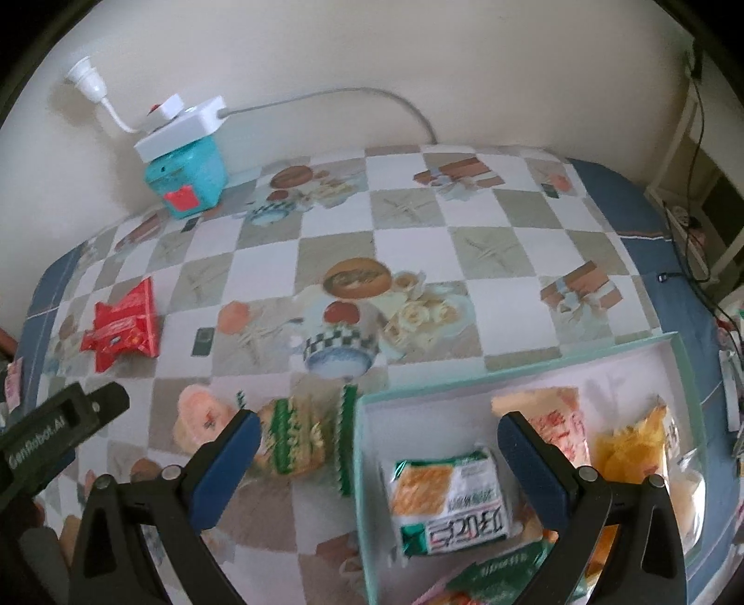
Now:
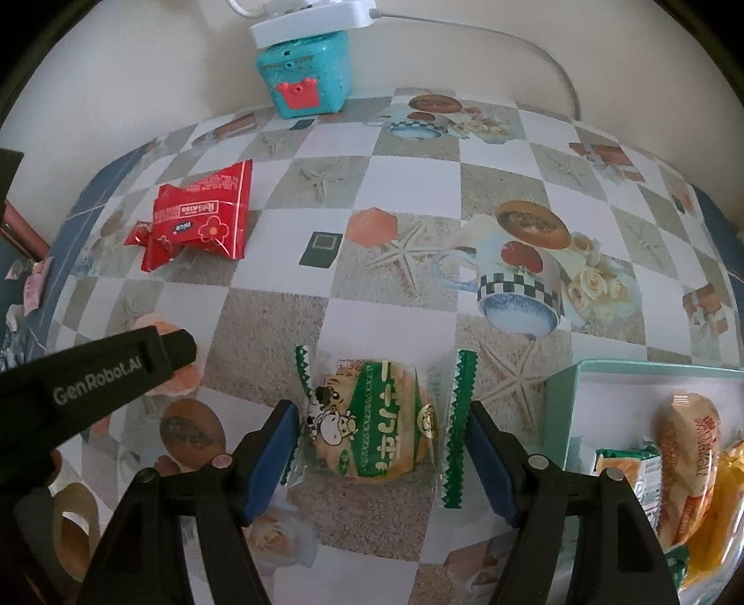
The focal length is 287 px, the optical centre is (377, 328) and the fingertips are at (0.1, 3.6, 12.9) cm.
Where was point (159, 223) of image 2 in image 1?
[100, 339]
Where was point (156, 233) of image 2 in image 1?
[100, 346]
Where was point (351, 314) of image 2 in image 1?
[224, 386]
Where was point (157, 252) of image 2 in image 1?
[103, 359]
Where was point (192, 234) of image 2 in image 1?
[123, 344]
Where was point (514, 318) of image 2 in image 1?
[333, 367]
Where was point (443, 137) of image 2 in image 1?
[290, 216]
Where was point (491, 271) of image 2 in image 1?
[314, 333]
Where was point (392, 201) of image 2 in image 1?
[246, 291]
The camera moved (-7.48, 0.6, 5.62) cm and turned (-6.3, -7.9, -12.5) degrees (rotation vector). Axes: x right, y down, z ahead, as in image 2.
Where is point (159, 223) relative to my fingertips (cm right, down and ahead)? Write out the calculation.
Match in image 1: (100, 339)
Lens distortion: too large to triangulate
Estimated depth ≈ 13.4 cm
Right of the camera ≈ -13.8 cm
Down from the camera ≈ -6.6 cm
From the fingertips = (right, down, depth) - fingertips = (-13.8, -6.6, 13.4) - (0.1, 3.6, 12.9) = (-13.9, -10.2, 0.5) cm
Between the fingers? no
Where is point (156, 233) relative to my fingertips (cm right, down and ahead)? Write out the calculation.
Match in image 1: (100, 346)
Lens distortion: too large to triangulate
Estimated depth ≈ 13.4 cm
Right of the camera ≈ -13.9 cm
Down from the camera ≈ -6.0 cm
From the fingertips = (right, down, depth) - fingertips = (-13.9, -6.0, 13.4) - (0.1, 3.6, 12.9) = (-14.0, -9.6, 0.5) cm
Between the fingers? no
